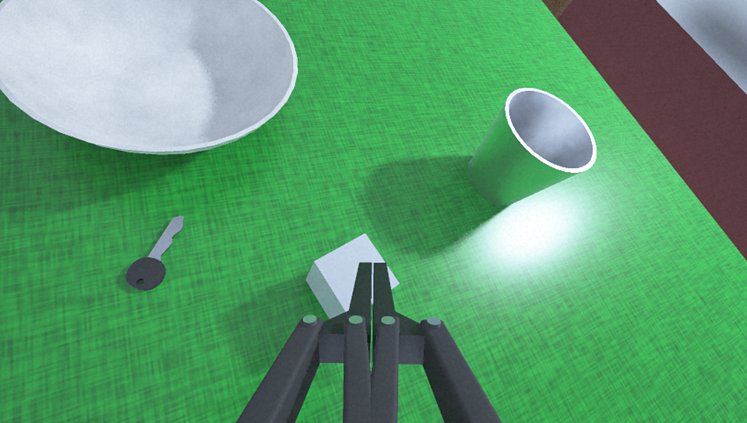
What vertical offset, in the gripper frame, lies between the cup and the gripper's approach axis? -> 2.2 inches up
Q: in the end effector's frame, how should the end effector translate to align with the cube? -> 0.7 inches to the left, then 0.8 inches down
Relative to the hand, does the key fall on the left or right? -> left
